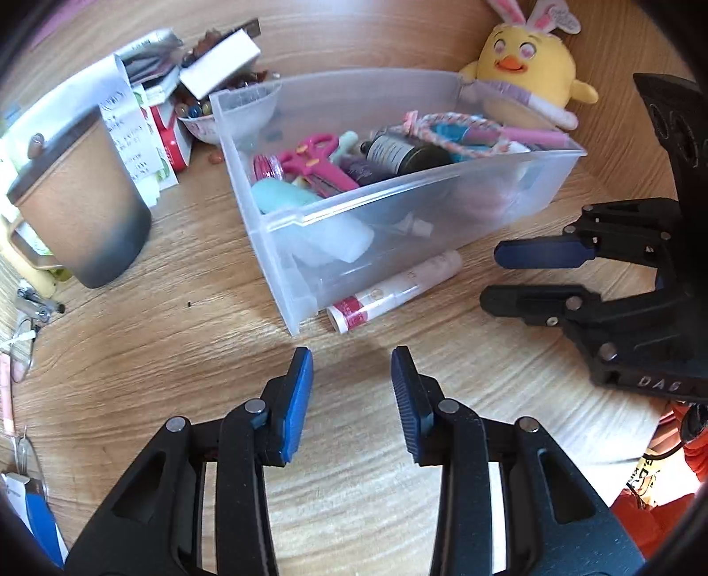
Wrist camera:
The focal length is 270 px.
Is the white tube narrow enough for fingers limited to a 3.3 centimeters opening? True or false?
true

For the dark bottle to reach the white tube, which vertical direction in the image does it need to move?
down

